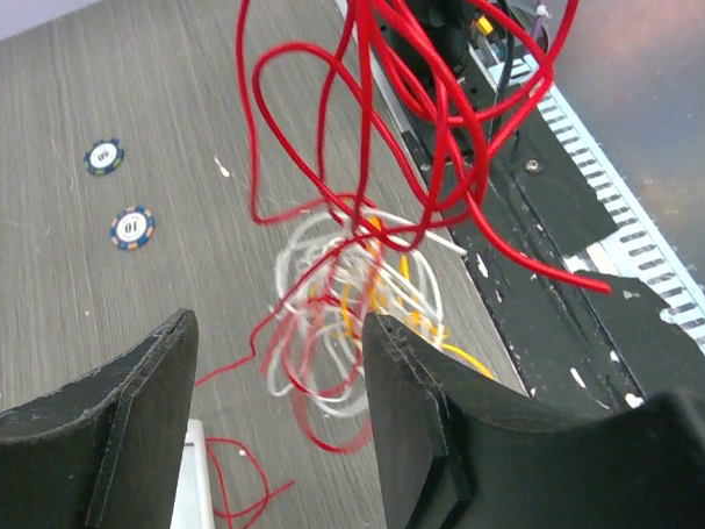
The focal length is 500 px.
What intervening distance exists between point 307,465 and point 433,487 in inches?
10.43

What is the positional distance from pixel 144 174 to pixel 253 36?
0.178 meters

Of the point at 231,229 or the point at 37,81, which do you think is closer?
the point at 231,229

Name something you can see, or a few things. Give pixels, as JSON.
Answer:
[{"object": "red strands", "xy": [387, 121]}]

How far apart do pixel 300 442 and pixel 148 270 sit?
0.185m

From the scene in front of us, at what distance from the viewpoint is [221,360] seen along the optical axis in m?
0.361

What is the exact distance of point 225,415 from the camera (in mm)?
346

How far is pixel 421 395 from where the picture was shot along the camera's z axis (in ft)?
0.303

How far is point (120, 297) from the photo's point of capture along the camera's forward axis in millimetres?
389

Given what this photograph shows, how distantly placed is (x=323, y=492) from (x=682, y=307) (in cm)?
26.0

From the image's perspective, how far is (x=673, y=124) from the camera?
0.399 meters

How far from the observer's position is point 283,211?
0.405m

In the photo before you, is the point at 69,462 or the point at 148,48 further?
the point at 148,48

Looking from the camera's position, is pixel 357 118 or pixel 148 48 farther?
pixel 148 48

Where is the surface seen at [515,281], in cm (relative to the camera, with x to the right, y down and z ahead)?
(11.2, 1.2, 36.5)

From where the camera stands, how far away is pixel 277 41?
480 millimetres

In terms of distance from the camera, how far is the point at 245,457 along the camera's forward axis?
0.334 metres

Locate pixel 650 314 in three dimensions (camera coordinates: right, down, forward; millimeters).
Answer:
(191, 32, 344)
